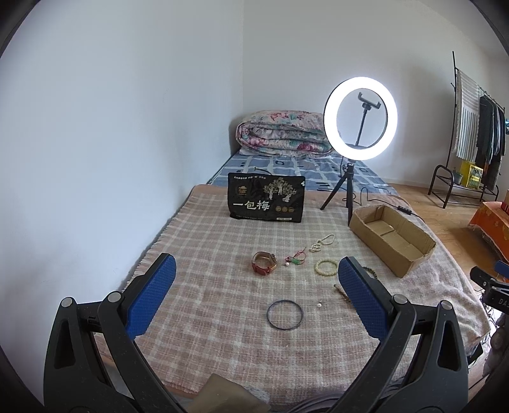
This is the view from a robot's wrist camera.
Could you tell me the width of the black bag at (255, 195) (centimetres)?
Best guess: 14.4 centimetres.
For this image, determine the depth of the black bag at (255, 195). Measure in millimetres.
The black bag at (255, 195) sits about 610 millimetres away.
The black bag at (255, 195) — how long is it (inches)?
around 9.3 inches
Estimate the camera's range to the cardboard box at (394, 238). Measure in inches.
Around 19.9 inches.
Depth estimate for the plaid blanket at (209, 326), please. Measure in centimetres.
30.7 centimetres from the camera.
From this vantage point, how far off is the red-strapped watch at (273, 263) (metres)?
Roughly 0.444 metres from the viewpoint.
